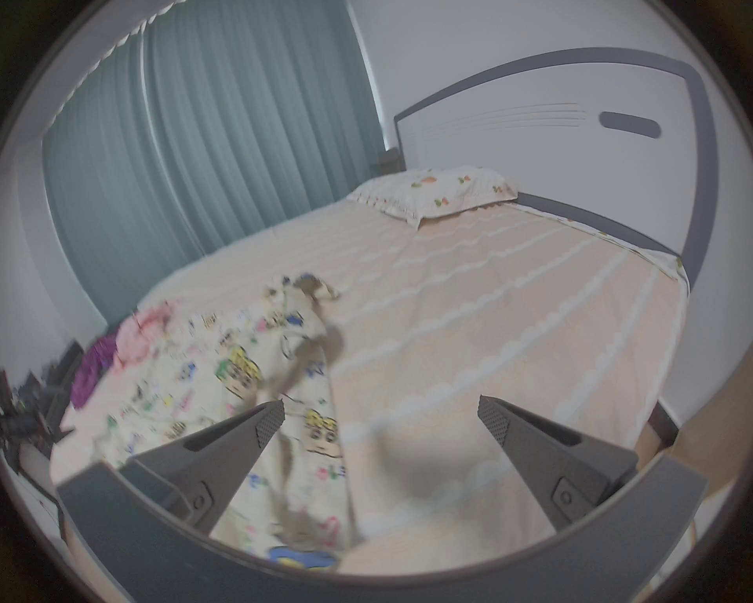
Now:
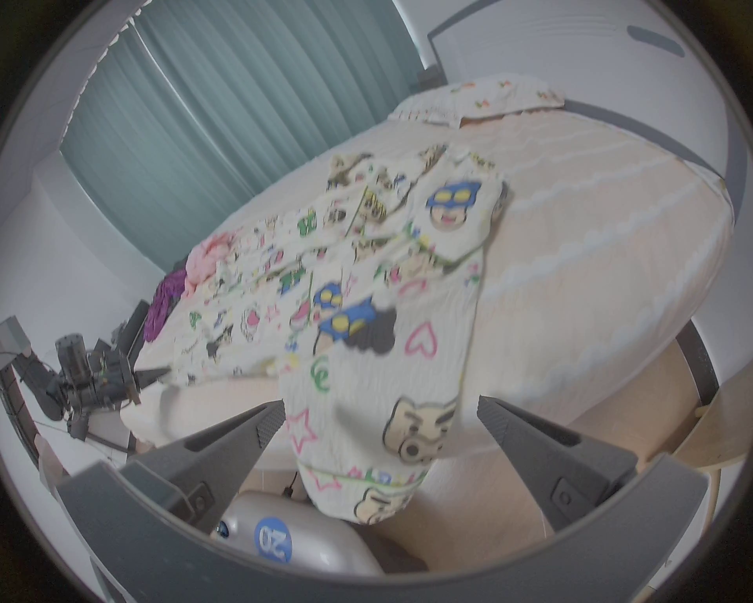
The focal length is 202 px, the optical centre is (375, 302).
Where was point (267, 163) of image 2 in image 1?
[222, 222]
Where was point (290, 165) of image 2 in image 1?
[244, 228]
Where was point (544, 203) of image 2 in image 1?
[514, 360]
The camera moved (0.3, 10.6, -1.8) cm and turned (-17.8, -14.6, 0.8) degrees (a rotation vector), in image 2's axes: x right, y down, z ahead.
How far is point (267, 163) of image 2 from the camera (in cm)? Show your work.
Match in image 1: (222, 222)
Lens distortion: too large to triangulate
Depth ≈ 128.3 cm
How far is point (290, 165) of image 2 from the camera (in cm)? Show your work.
Match in image 1: (244, 228)
Lens distortion: too large to triangulate
Depth ≈ 133.4 cm
